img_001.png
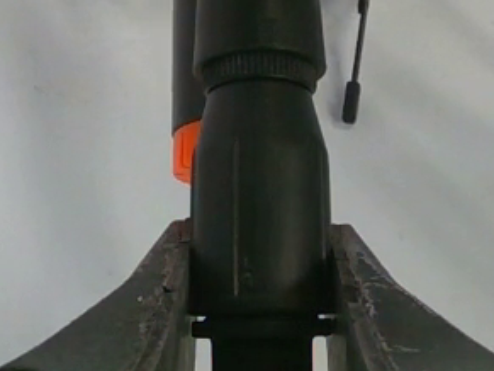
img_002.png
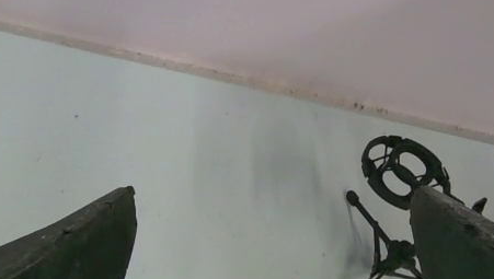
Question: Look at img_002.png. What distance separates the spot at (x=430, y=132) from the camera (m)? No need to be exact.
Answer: 0.81 m

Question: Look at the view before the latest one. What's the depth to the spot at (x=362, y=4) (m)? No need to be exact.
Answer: 0.40 m

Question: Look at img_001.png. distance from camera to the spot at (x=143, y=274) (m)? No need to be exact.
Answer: 0.11 m

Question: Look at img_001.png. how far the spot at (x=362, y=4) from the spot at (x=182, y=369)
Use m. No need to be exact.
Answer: 0.34 m

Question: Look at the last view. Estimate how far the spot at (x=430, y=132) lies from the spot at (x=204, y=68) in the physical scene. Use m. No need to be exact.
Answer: 0.41 m

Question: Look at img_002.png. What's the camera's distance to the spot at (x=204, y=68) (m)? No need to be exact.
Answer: 0.71 m

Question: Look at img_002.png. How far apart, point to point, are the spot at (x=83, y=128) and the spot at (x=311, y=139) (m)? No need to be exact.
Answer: 0.32 m

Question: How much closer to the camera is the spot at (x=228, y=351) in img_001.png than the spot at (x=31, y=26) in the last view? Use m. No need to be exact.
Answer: 0.53 m

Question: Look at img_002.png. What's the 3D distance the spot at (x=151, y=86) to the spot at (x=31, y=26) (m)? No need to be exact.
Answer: 0.18 m

